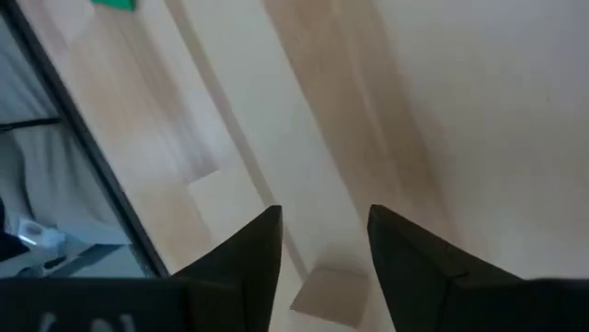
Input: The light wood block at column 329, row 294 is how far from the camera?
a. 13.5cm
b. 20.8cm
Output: a
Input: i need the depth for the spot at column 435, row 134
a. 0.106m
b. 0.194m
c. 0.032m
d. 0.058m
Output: a
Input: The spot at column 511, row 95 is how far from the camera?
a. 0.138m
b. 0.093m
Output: b
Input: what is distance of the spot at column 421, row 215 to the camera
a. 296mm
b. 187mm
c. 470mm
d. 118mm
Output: d
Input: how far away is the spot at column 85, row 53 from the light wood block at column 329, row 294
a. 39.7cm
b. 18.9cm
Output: b
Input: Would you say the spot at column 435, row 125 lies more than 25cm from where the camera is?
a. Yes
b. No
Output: b
